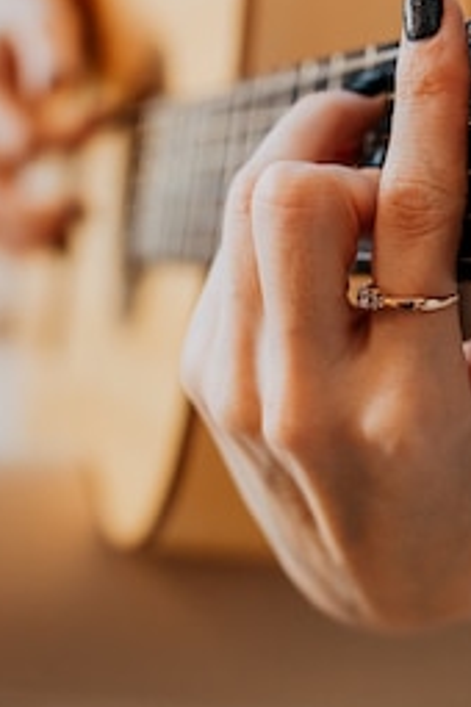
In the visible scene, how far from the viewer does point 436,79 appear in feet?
1.11

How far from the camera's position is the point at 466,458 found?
0.37 metres

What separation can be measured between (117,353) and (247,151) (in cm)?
24

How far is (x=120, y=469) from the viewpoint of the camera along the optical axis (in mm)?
675

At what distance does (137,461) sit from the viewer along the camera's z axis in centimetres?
65

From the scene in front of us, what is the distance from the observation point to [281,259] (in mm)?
345

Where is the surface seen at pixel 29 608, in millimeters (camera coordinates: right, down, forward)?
(-90, 110, 713)

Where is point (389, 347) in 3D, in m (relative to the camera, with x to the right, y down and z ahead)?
(0.03, 0.00, 0.36)

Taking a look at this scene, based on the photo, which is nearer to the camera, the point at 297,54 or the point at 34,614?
the point at 297,54

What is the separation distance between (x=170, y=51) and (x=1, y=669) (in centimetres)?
29

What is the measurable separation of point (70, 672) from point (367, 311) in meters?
0.41

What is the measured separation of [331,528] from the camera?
0.40 metres

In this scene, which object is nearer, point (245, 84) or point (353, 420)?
point (353, 420)

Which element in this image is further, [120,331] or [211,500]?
[120,331]

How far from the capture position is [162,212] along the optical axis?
626 millimetres

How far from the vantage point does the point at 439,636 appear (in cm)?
69

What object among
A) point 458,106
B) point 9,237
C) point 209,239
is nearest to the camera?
point 458,106

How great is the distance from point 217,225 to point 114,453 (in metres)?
0.21

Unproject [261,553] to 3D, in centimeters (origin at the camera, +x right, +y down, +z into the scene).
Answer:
(1, 7, 58)

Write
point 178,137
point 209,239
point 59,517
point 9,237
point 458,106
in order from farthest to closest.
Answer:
point 9,237 → point 59,517 → point 178,137 → point 209,239 → point 458,106

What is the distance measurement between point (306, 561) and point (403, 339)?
4.1 inches

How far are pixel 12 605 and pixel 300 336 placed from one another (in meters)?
0.39

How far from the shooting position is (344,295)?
35 centimetres
